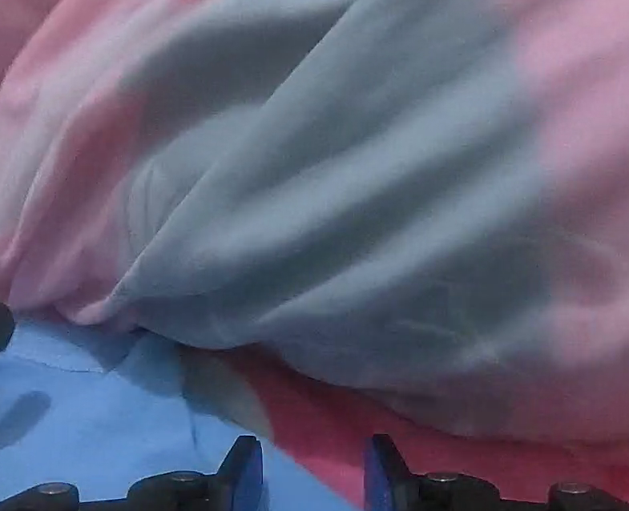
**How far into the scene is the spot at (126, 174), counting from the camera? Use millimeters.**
159 mm

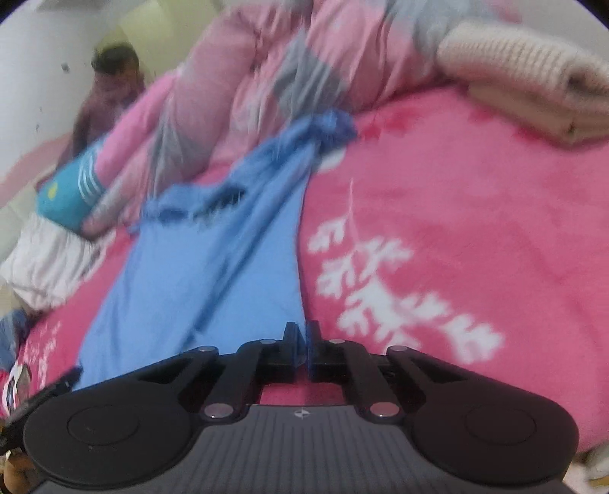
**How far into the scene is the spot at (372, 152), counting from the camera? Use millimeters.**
349 mm

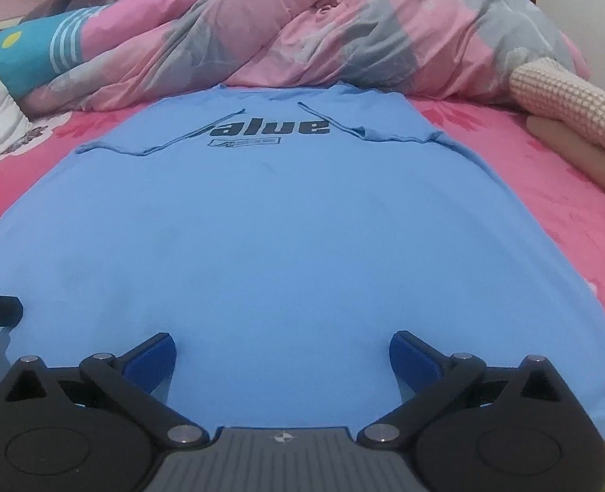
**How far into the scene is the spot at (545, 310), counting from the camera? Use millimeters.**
151 mm

